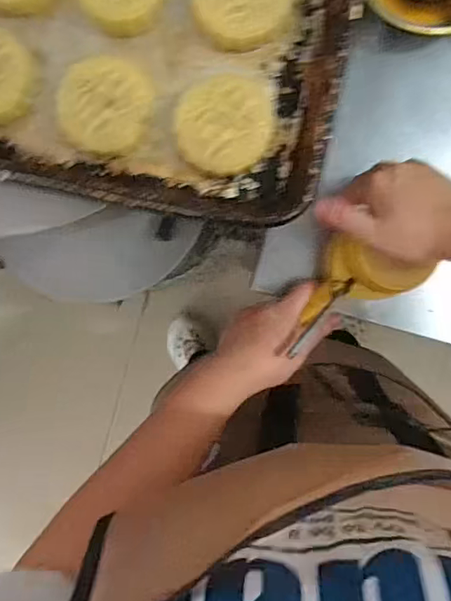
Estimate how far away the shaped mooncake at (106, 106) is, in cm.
34.1
